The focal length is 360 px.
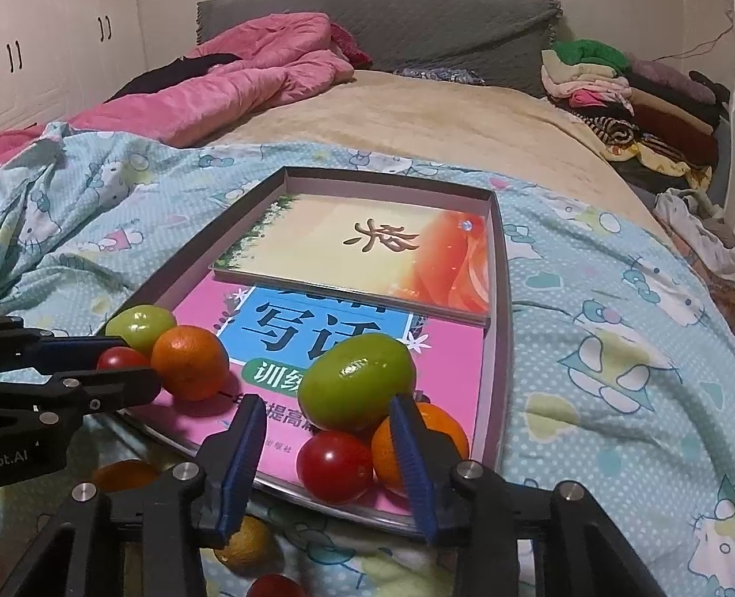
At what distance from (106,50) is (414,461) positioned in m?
2.955

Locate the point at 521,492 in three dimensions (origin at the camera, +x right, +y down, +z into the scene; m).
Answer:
(0.040, 0.047, 0.073)

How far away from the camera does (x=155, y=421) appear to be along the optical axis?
15.8 centimetres

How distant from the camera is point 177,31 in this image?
5.663 ft

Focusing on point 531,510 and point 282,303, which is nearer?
point 531,510

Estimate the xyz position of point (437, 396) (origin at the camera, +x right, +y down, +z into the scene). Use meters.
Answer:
(0.038, 0.051, 0.179)

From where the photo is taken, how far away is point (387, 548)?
0.367 ft

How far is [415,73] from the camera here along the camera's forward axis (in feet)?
4.762

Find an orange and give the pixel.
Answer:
(447, 426)

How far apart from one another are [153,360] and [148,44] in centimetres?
300.7

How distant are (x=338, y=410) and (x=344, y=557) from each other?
0.218 ft

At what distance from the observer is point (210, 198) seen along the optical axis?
0.354 m

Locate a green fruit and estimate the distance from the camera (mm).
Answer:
[361, 381], 142 mm

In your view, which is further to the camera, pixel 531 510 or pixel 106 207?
pixel 106 207

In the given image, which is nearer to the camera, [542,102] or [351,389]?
[351,389]

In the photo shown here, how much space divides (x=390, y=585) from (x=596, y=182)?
2.097 feet

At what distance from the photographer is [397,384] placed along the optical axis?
0.478 feet

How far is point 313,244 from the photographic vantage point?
0.273m

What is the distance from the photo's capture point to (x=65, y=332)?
202mm
